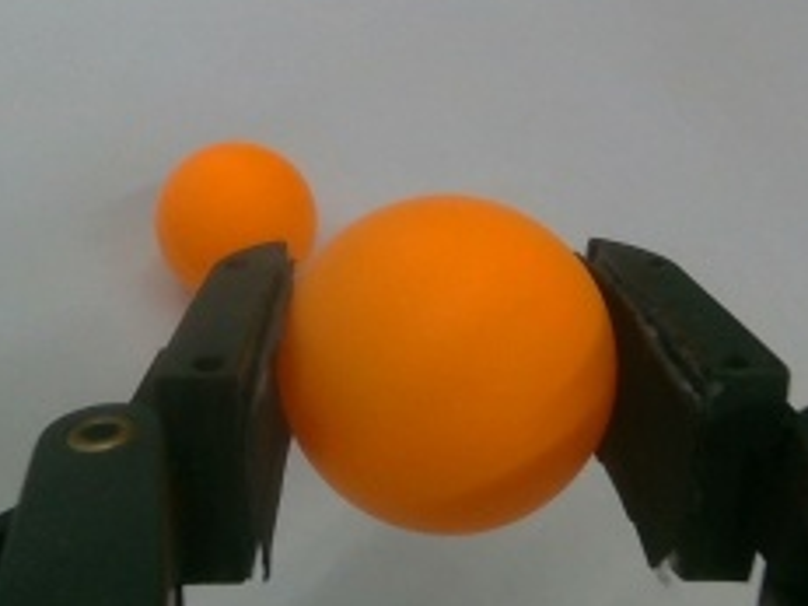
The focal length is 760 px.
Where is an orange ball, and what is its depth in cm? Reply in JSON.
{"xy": [236, 194], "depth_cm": 17.6}
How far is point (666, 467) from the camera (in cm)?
7.1
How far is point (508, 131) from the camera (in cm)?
26.2
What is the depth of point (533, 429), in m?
0.072
